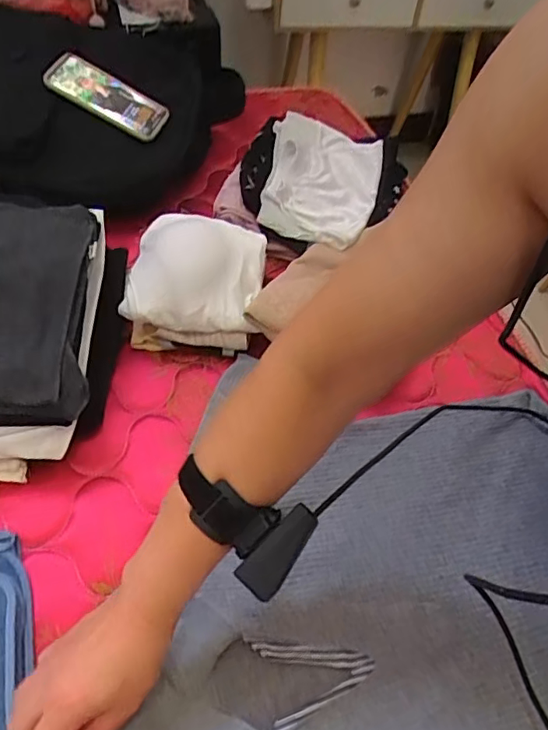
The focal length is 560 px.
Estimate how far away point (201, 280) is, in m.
0.667
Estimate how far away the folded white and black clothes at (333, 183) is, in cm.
84.2
